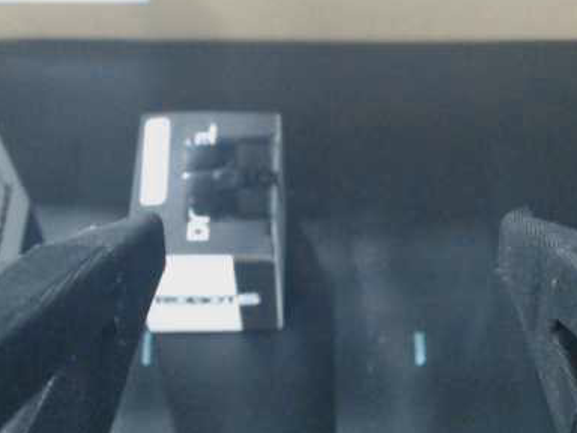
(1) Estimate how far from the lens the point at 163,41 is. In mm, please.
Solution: 434 millimeters or so.
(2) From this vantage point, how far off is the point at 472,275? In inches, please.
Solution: I'd say 14.5 inches.
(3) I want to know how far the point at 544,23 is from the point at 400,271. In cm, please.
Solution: The distance is about 13.6 centimeters.
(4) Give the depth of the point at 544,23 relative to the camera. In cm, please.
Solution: That's 42.3 centimeters.
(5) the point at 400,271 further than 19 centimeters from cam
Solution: yes
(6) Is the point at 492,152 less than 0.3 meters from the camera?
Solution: no
